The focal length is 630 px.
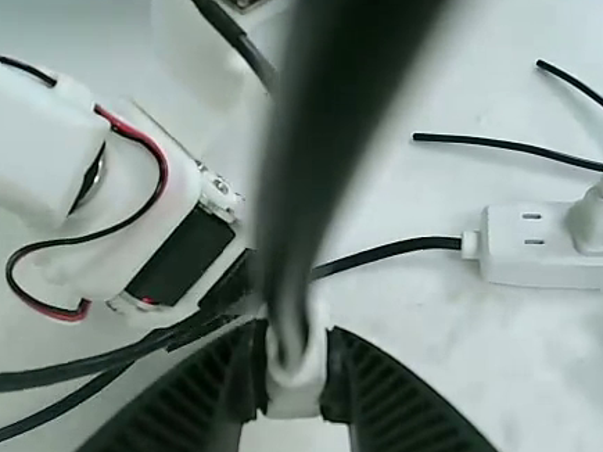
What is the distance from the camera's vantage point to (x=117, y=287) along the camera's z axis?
17.9 centimetres

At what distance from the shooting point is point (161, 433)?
0.314ft

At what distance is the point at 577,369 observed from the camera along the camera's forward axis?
0.224 metres

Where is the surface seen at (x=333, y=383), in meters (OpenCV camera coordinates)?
(0.006, 0.030, 0.120)

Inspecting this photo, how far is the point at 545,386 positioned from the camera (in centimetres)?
22.3

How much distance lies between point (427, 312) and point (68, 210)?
0.476ft

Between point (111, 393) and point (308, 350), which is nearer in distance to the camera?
point (308, 350)

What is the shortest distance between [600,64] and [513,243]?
0.401ft

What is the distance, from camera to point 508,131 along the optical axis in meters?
0.294

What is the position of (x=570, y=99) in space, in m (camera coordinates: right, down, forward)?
(0.126, -0.060, 0.298)

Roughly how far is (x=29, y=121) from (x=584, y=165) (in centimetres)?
22.4

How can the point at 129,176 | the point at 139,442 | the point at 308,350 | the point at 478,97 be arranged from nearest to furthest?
the point at 139,442, the point at 308,350, the point at 129,176, the point at 478,97

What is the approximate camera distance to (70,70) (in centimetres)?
39.1

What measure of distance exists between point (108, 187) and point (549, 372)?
0.164m

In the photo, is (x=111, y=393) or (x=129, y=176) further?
(x=111, y=393)

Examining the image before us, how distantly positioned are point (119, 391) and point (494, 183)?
0.181 meters

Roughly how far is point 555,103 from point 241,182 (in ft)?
0.503

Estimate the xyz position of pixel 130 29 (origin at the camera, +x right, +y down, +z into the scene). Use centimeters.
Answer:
(-10.8, -12.4, 40.3)

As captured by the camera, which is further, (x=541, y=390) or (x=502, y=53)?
(x=502, y=53)

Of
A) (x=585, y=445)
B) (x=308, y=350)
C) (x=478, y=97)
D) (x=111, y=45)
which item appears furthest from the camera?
(x=111, y=45)

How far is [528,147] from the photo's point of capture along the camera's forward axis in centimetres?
28.2

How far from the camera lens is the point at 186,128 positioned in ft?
1.112

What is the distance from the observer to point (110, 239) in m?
0.171
